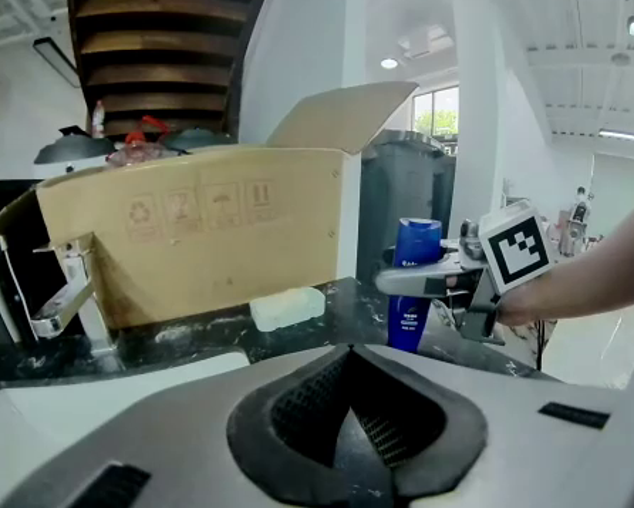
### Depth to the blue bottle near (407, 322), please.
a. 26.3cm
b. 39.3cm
a

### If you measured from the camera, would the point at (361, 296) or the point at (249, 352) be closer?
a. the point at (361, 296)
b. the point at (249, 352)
b

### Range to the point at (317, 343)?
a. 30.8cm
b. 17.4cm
a

